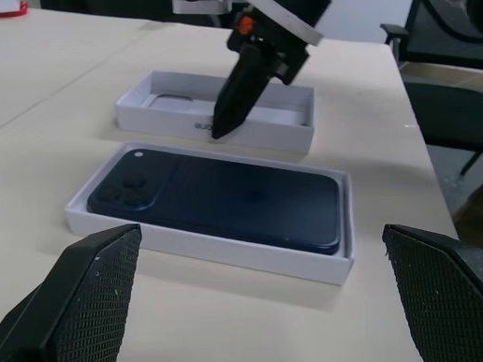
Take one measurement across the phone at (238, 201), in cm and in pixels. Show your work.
Real size ≈ 15.2 cm
Opposite edges: (103, 180), (341, 217)
Apparent size = √((341 − 103)² + (217 − 180)²) = 241 px
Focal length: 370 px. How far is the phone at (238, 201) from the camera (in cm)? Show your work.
Distance from the camera = focal length × real size ÷ apparent size = 370 × 15.2 ÷ 241 = 23.3 cm
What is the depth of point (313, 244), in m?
0.20
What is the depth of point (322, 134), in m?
0.35
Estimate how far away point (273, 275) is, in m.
0.21
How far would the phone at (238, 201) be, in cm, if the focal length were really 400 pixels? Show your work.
Distance from the camera = focal length × real size ÷ apparent size = 400 × 15.2 ÷ 241 = 25.2 cm
